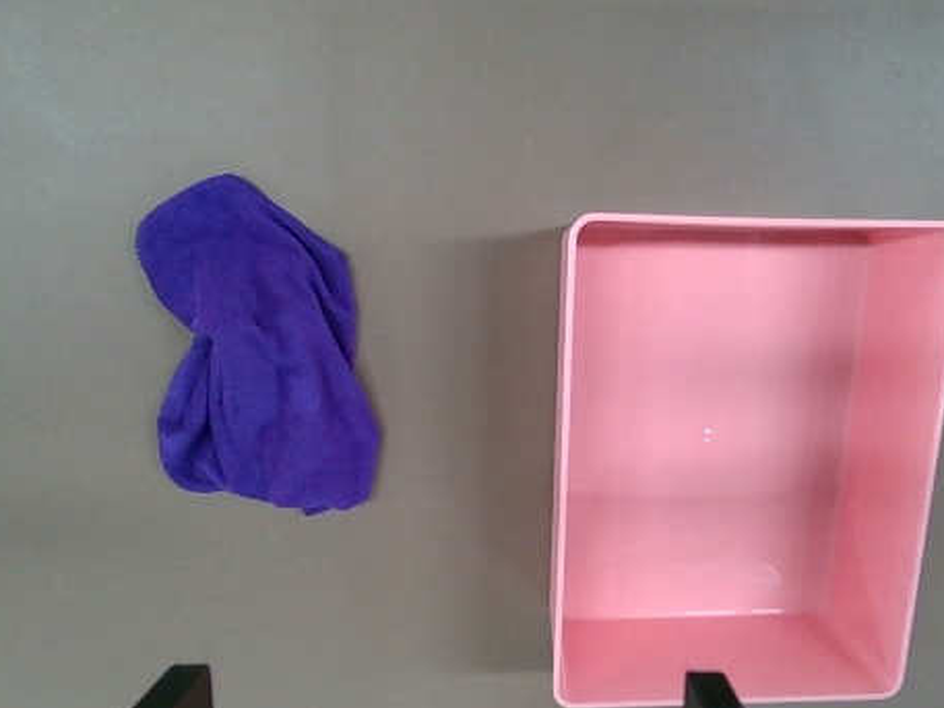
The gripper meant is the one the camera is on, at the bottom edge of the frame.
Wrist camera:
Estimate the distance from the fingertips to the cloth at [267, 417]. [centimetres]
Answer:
41.6
